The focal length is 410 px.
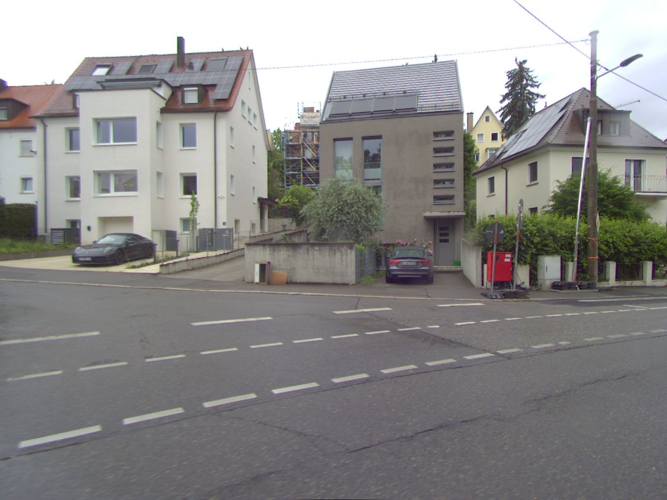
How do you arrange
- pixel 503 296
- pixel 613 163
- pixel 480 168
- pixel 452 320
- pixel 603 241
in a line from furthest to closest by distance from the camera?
pixel 480 168, pixel 613 163, pixel 603 241, pixel 503 296, pixel 452 320

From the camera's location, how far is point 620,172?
88.9 feet

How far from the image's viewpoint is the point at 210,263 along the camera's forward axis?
19729mm

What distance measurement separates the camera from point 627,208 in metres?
20.8

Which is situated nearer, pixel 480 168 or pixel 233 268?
pixel 233 268

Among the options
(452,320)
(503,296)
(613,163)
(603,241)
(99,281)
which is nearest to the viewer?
(452,320)

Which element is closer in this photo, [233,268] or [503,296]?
[503,296]

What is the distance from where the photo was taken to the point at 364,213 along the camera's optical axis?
1896 cm

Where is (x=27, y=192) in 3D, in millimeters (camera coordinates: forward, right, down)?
(33756, -24749, -4467)

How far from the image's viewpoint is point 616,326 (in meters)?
7.69

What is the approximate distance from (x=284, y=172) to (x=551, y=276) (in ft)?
165

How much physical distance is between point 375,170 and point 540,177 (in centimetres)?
1225

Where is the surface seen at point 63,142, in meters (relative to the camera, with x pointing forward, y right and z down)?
(27.13, -17.52, -6.72)

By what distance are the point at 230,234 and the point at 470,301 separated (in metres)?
16.5

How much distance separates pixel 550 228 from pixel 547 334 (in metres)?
9.50

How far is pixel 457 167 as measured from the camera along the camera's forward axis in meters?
21.6

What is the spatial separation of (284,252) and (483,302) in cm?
762

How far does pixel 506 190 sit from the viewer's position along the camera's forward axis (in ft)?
102

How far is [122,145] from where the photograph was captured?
82.1 feet

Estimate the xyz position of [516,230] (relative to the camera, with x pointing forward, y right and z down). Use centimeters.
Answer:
(1468, 660, -69)

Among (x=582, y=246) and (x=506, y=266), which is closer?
(x=506, y=266)

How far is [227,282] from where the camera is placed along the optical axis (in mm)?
13449

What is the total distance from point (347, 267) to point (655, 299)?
9.36 m
